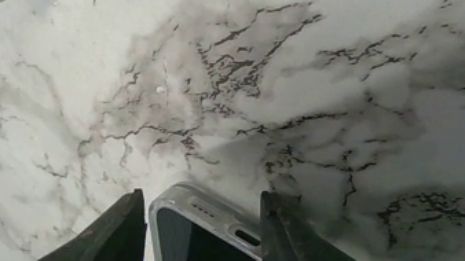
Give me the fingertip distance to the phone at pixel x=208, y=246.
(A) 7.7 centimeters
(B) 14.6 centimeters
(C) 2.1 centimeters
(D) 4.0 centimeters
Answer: (C) 2.1 centimeters
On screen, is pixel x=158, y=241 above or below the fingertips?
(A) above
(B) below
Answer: (B) below
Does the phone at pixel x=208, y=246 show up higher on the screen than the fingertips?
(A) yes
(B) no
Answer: (B) no
